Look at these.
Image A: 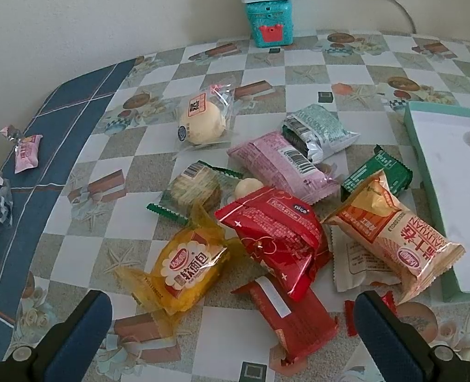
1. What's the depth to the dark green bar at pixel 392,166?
24.8cm
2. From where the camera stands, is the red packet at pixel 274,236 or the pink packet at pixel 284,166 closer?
the red packet
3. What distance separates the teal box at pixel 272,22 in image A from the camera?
43.9cm
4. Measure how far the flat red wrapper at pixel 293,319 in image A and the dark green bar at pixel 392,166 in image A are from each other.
17.3cm
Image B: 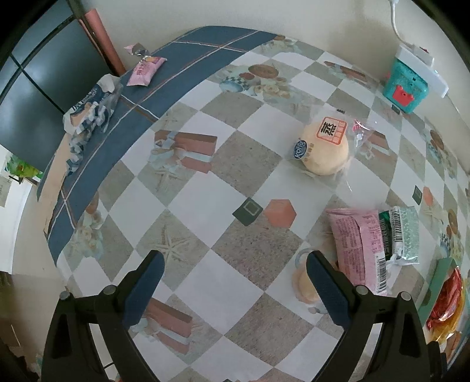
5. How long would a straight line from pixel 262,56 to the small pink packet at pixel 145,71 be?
22.7cm
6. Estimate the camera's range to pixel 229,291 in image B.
15.8cm
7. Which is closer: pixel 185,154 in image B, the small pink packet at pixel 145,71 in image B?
pixel 185,154 in image B
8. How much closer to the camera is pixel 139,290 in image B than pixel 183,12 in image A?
43.1cm
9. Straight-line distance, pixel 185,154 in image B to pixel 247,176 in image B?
8.1cm
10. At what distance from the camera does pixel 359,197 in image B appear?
16.8cm
